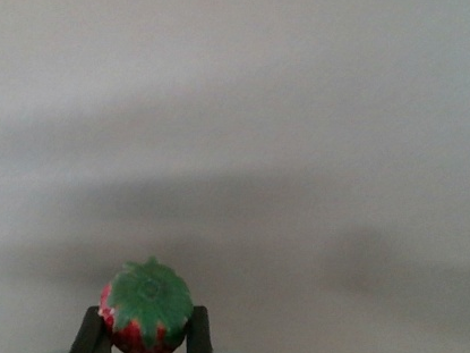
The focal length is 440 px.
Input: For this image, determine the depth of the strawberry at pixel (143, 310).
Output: roughly 14.2 centimeters
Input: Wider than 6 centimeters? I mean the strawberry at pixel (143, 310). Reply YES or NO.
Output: NO
